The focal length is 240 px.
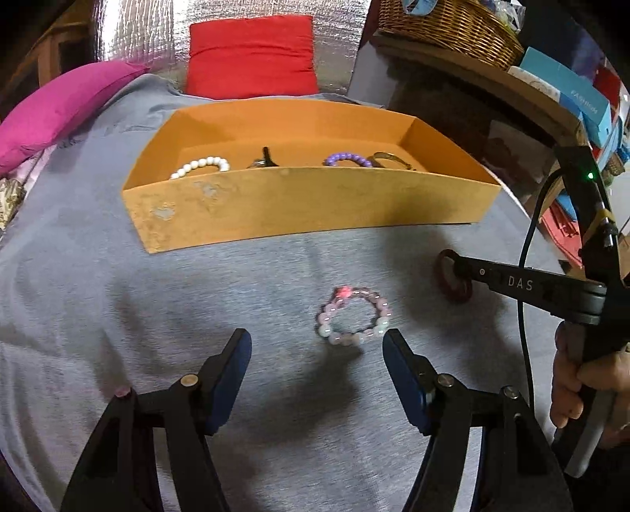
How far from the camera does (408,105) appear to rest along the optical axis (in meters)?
0.827

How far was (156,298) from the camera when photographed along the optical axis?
0.146 m

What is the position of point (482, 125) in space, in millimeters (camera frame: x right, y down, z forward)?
(601, -519, 593)

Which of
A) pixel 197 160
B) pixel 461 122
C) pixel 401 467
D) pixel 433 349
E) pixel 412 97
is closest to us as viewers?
pixel 401 467

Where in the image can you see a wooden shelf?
(472,79)

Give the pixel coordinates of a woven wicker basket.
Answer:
[452, 28]

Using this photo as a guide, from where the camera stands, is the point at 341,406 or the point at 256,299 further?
the point at 256,299

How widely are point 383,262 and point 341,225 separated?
46 millimetres

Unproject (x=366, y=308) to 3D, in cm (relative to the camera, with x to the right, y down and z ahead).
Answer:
(3.6, 2.7, 16.3)

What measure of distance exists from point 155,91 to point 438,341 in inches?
25.88

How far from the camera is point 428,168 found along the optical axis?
31.7 centimetres

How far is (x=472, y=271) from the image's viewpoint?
0.544ft

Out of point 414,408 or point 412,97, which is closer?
point 414,408

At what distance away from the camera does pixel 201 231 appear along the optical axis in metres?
0.161

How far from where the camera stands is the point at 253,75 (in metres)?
0.500

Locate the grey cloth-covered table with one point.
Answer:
(98, 299)

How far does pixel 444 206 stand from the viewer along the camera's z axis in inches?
8.25

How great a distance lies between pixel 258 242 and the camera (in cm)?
18.4

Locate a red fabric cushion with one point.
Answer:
[252, 54]

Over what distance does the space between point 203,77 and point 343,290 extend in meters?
0.711

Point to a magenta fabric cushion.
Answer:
(59,106)

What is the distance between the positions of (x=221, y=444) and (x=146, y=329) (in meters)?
0.091
